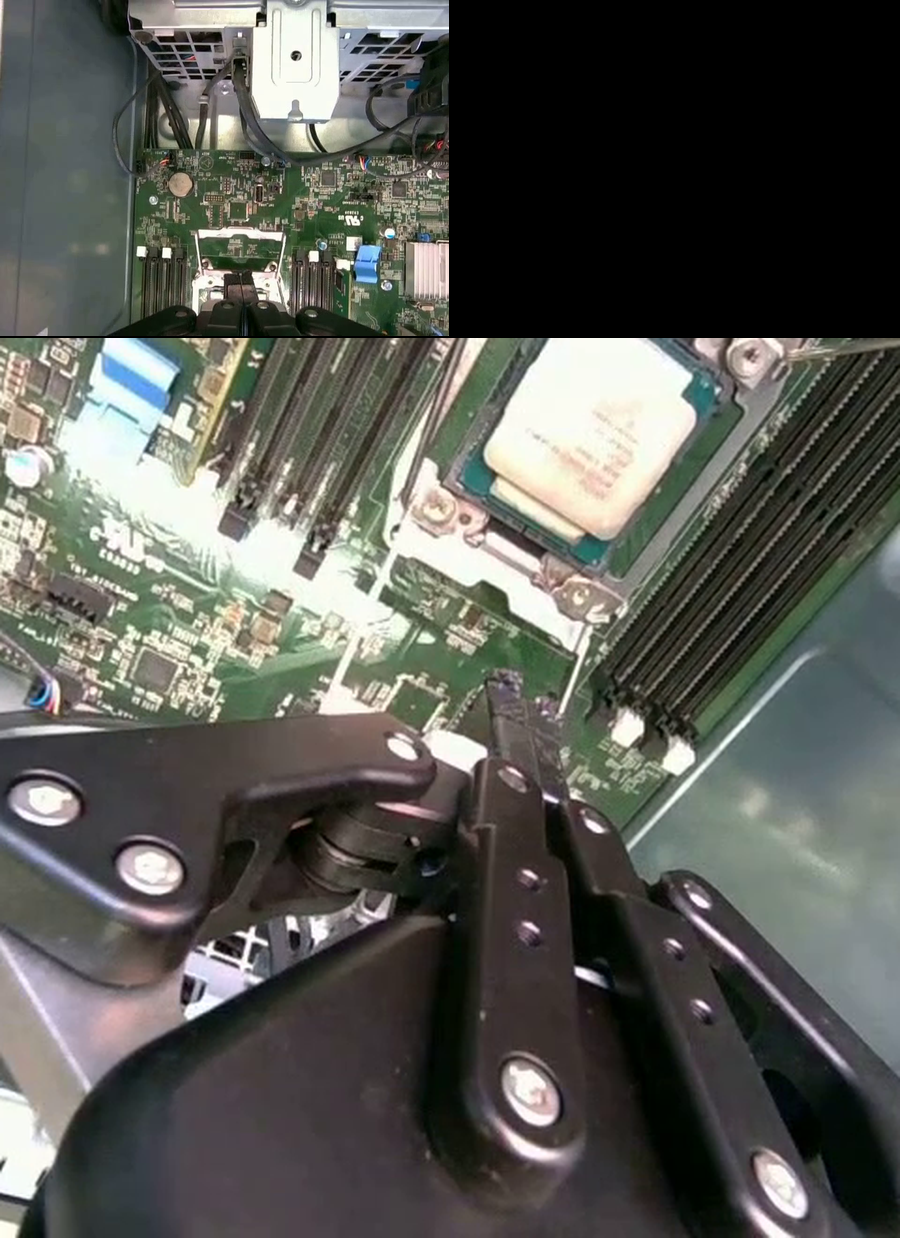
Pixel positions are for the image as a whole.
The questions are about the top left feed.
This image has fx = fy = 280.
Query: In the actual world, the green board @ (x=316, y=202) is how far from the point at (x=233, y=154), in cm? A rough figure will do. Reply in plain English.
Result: From the green board @ (x=316, y=202) to the point at (x=233, y=154) it is 8 cm.
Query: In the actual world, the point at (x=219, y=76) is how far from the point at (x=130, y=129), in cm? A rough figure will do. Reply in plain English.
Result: From the point at (x=219, y=76) to the point at (x=130, y=129) it is 8 cm.
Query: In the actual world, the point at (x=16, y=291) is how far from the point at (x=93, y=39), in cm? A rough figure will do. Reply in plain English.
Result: From the point at (x=16, y=291) to the point at (x=93, y=39) it is 14 cm.
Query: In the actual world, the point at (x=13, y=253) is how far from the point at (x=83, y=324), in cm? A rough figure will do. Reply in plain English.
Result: From the point at (x=13, y=253) to the point at (x=83, y=324) it is 8 cm.
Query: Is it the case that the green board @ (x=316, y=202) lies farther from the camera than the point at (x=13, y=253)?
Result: yes
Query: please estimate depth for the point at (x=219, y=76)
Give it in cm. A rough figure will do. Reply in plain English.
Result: The distance from the camera to the point at (x=219, y=76) is 23 cm.
